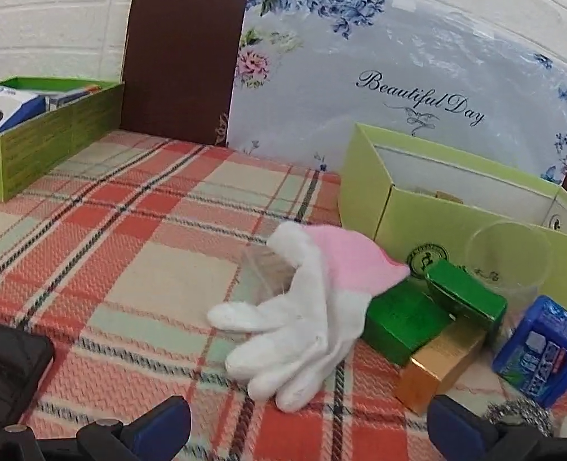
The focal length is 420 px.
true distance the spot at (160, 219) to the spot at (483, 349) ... 288 millimetres
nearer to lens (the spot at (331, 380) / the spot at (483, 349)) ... the spot at (331, 380)
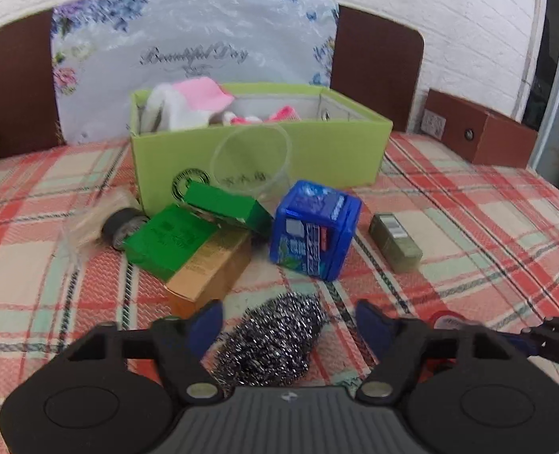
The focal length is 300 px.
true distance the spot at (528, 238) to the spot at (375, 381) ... 422 millimetres
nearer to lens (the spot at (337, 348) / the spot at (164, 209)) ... the spot at (337, 348)
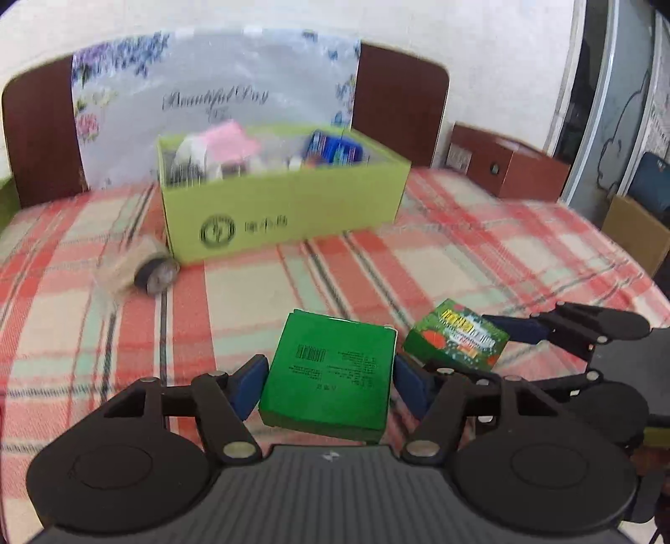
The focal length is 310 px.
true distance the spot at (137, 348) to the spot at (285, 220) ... 188 millimetres
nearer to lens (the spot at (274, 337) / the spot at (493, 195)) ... the spot at (274, 337)
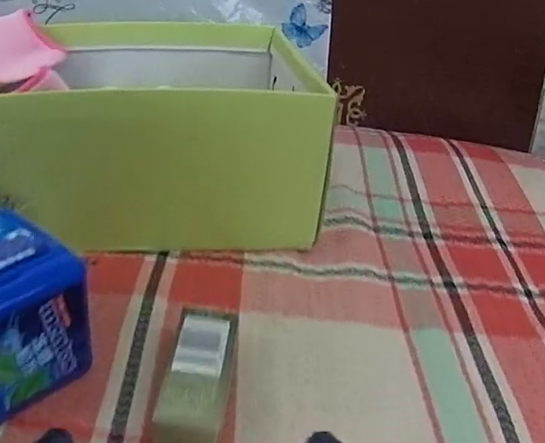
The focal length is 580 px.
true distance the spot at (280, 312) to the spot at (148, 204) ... 82 millimetres
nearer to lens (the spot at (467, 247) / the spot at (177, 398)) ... the spot at (177, 398)
